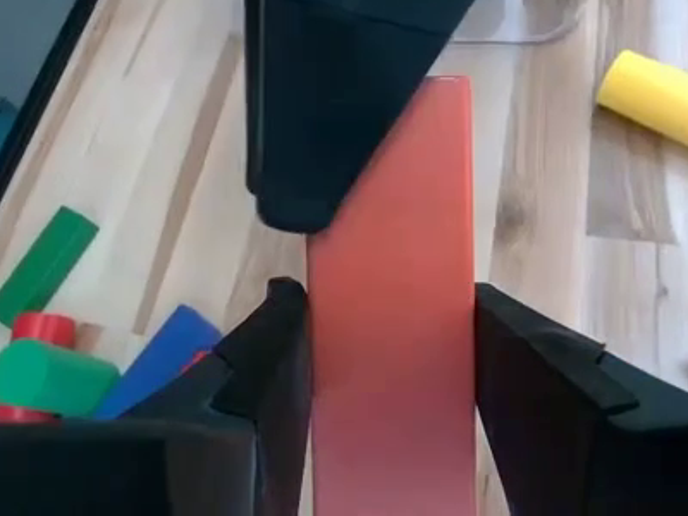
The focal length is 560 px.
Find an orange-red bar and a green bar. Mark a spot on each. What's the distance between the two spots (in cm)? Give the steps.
Orange-red bar: pixel (389, 257), depth ~ 9.6 cm
Green bar: pixel (42, 272), depth ~ 32.4 cm
Gap in the image plane ~ 18.4 cm
Depth gap = 32.4 - 9.6 = 22.8 cm
Distance = sqrt(gap in the image plane**2 + depth gap**2) = sqrt(18.4**2 + 22.8**2) = 29.3 cm
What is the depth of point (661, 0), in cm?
32.1
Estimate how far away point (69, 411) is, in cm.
27.2
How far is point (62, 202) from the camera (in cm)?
36.0
